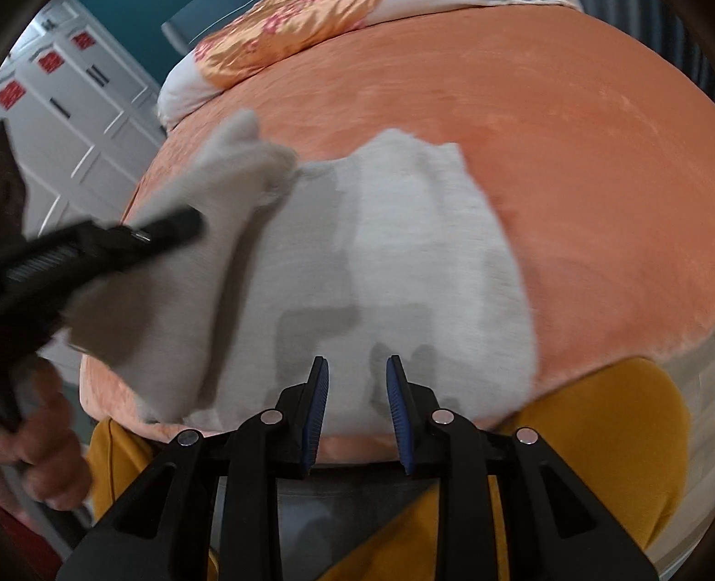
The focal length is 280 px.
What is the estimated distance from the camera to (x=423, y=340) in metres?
0.159

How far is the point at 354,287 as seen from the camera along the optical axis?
0.188 m

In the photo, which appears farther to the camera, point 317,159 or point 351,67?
point 351,67

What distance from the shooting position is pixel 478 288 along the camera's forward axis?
0.156m

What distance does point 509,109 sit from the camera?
0.765ft

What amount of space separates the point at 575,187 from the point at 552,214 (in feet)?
0.147

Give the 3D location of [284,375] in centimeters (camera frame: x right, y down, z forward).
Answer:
(-5.0, 5.8, 18.2)

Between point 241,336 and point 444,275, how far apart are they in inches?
6.00

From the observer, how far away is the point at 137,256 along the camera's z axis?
0.088m

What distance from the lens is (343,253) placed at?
7.94 inches

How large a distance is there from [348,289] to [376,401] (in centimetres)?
7.6

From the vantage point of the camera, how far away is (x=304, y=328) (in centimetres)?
18.9

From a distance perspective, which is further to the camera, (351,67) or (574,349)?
(351,67)

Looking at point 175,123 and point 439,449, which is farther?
point 175,123

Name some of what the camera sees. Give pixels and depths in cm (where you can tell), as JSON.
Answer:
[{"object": "yellow sheet", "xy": [607, 427]}, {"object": "garment", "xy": [402, 267], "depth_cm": 18.1}]

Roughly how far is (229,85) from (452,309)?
113.0cm

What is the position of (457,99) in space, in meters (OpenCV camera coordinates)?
(0.123, -0.235, 0.270)

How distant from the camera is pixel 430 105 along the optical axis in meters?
0.280
